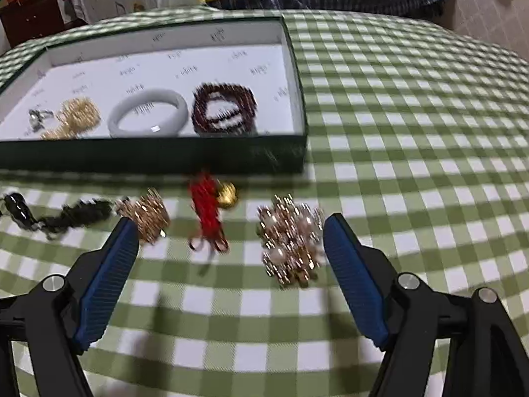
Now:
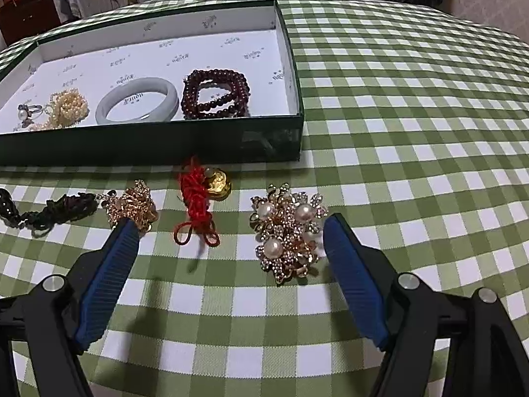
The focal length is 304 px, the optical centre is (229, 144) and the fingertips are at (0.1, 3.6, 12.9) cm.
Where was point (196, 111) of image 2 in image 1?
[206, 124]
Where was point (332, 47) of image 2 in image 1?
[334, 63]
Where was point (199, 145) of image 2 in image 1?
[208, 156]
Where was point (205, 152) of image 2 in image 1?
[214, 163]
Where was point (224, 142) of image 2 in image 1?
[232, 155]
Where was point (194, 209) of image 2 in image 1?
[205, 217]
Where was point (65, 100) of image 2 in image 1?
[77, 107]
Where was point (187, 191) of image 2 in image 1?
[198, 200]
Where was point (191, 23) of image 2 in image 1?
[199, 35]
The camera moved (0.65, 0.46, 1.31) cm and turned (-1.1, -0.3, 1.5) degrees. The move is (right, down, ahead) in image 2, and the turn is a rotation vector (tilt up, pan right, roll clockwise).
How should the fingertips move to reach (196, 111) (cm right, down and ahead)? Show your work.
Same point in image 1: (206, 124)
Lens distortion: small
Without the rotation = (206, 124) rotated by (1.1, 0.3, -1.5) degrees = (207, 119)
Parallax in x = 207 - 196 = 11 px
Pixels from centre = 207 - 229 = -22 px
Depth = (focal length · move right - pixels from centre · move ahead) / parallax = (304 · 0.65 - (-22) · 1.31) / 11 = (197.6 - (-28.82)) / 11 = 226.42 / 11 = 20.6 cm
Right of the camera = (x - centre x) · depth / focal length = (196 - 229) · 20.6 / 304 = -2.2 cm
Down from the camera = (y - centre y) · depth / focal length = (111 - 144) · 20.6 / 304 = -2.2 cm
From the fingertips = (right, down, depth) - fingertips = (-2.2, -2.2, 20.6) - (0.1, 3.6, 12.9) = (-2.3, -5.8, 7.7) cm
Is that point where the fingertips would close? no
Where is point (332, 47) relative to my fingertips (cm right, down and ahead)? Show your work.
Same point in image 1: (334, 63)
Lens distortion: too large to triangulate
Depth ≈ 28.7 cm
Right of the camera ≈ 10.5 cm
Down from the camera ≈ -9.9 cm
From the fingertips = (right, down, depth) - fingertips = (10.5, -9.9, 28.7) - (0.1, 3.6, 12.9) = (10.4, -13.5, 15.8) cm
Is that point where the fingertips would close? no
